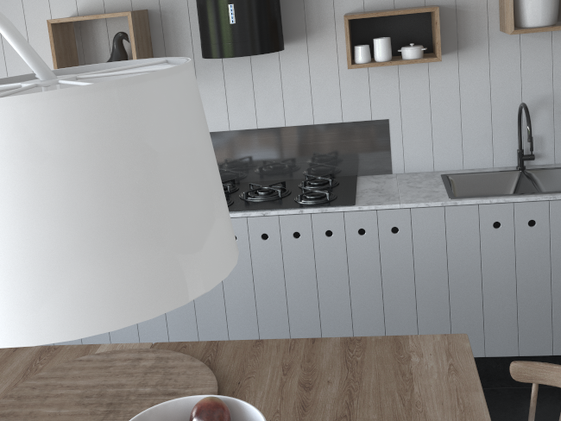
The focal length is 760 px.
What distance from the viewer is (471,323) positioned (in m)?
3.66

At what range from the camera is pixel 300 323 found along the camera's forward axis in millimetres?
3764

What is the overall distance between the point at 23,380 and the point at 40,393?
0.15m

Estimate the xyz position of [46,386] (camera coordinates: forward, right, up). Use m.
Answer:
(2.13, -0.64, -0.48)

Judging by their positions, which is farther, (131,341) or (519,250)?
(131,341)

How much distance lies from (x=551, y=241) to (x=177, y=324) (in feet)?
5.97

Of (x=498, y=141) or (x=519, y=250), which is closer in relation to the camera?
(x=519, y=250)

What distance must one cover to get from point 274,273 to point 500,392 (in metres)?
1.17

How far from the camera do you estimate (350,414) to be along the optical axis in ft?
6.23

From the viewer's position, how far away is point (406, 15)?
3.83 m

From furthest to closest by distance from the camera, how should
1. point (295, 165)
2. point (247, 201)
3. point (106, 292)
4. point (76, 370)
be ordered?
point (295, 165)
point (247, 201)
point (76, 370)
point (106, 292)

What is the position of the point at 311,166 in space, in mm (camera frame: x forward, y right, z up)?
(4115, 164, 237)

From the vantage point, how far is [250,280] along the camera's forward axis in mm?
3730

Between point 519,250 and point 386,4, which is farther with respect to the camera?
point 386,4

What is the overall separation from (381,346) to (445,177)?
1852 mm

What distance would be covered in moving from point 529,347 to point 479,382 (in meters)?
1.81

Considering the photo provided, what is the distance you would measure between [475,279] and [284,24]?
5.21 feet

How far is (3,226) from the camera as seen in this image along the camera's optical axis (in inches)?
34.3

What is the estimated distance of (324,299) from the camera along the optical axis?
3714 millimetres

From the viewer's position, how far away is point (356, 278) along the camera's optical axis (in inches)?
144

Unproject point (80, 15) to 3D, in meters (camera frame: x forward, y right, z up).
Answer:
(4.01, -1.08, 1.05)

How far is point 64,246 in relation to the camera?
2.89 feet

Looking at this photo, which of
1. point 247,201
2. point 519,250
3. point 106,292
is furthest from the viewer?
point 247,201
